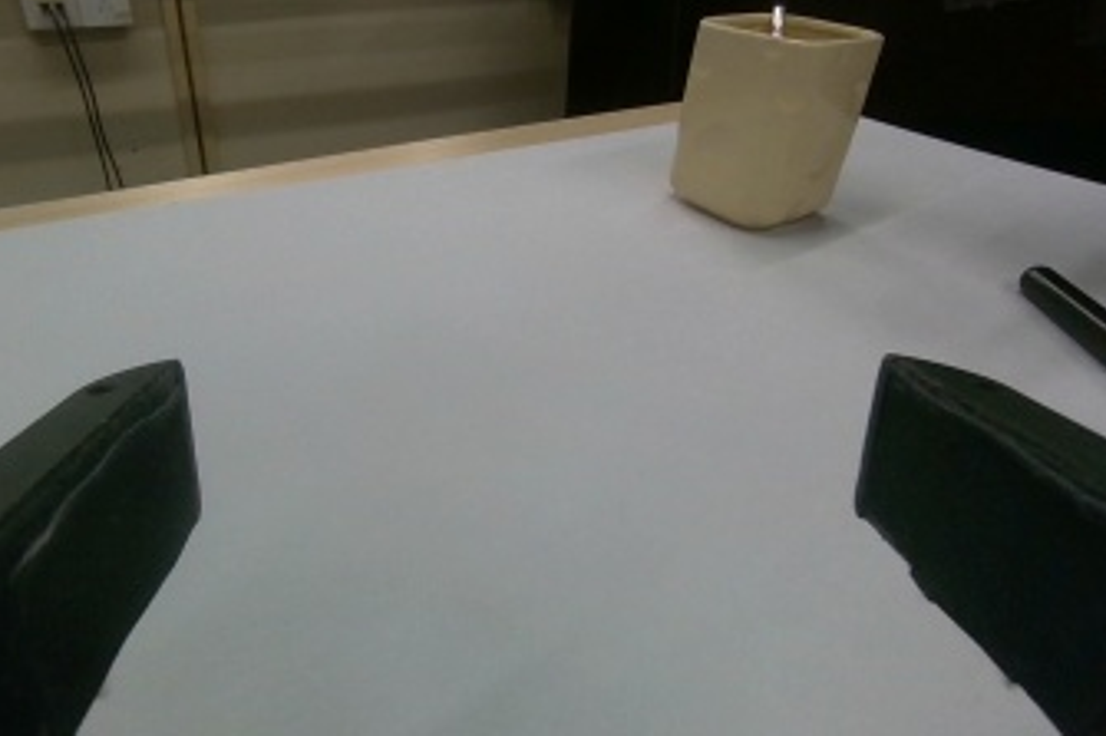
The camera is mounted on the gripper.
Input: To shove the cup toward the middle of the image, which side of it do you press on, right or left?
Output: right
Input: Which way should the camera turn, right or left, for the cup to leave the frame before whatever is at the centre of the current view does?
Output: left
